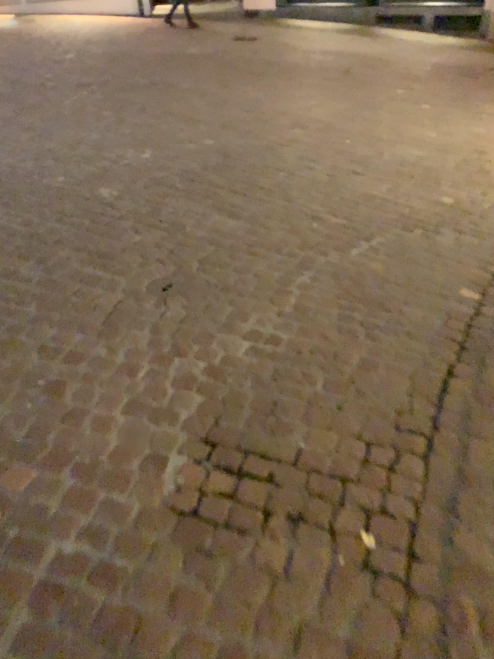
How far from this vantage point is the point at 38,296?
8.06 feet

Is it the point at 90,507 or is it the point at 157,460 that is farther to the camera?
the point at 157,460

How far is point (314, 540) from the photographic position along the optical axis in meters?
1.41

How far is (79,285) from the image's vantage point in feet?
8.33

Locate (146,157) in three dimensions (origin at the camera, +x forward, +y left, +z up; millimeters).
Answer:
(4293, 791, 1318)

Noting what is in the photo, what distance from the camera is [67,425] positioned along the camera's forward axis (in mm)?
1757

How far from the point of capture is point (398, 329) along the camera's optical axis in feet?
7.53

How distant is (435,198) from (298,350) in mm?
2154

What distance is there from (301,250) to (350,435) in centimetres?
141

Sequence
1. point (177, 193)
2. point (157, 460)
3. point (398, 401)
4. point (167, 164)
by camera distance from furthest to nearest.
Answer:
point (167, 164) > point (177, 193) > point (398, 401) > point (157, 460)

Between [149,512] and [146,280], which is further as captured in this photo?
[146,280]

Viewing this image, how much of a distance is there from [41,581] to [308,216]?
2591 mm

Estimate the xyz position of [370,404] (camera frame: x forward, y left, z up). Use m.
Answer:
(1.89, -0.44, -0.29)

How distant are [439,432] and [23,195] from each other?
3012 millimetres

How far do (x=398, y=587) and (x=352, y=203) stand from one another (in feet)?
8.89

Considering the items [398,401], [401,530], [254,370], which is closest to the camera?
[401,530]

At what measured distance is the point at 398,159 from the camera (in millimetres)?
4484

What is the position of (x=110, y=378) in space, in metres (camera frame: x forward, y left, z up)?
(1.96, 0.49, -0.20)

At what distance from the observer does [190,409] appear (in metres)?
1.84

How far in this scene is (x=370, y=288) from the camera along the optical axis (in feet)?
8.51

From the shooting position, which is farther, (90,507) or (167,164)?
(167,164)

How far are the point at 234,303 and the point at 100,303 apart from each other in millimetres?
597

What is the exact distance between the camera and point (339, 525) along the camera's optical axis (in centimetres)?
146
